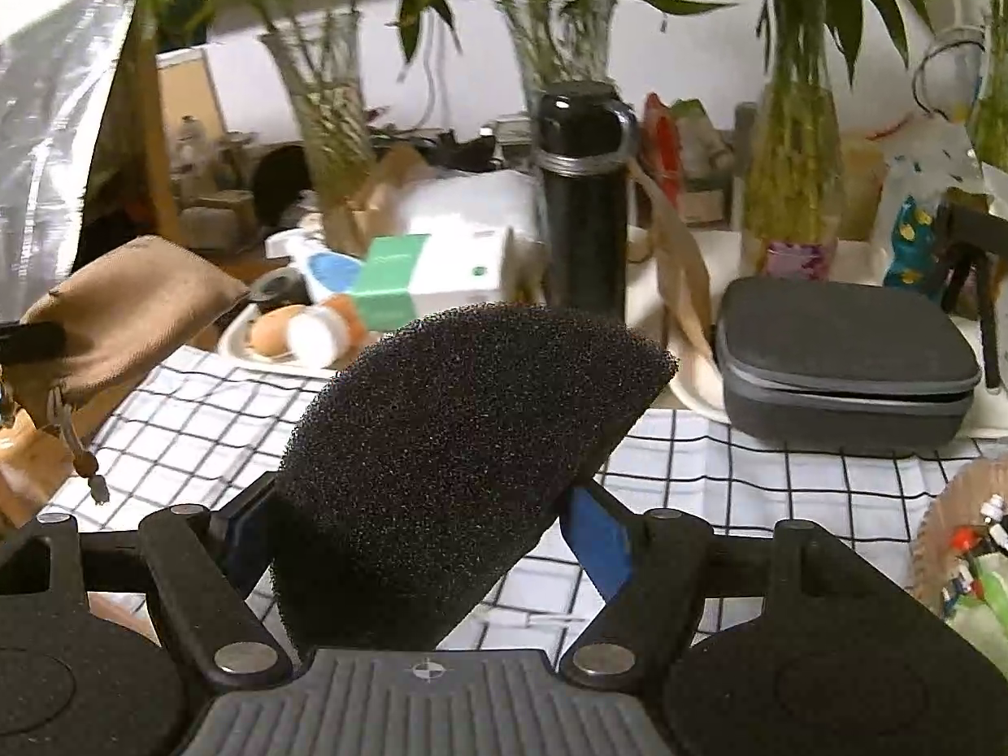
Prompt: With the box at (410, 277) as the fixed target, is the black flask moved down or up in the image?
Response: Down.

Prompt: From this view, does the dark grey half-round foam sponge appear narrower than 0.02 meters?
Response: No.

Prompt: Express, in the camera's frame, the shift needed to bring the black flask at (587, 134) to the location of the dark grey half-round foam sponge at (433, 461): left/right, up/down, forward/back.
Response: Left: 0.099 meters, then down: 0.153 meters, then back: 0.241 meters.

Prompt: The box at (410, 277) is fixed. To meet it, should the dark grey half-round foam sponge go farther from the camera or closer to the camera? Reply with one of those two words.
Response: Farther.

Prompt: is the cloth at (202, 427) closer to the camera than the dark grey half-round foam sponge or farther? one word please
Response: Farther.

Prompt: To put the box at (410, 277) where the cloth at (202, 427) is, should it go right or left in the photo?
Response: Left.

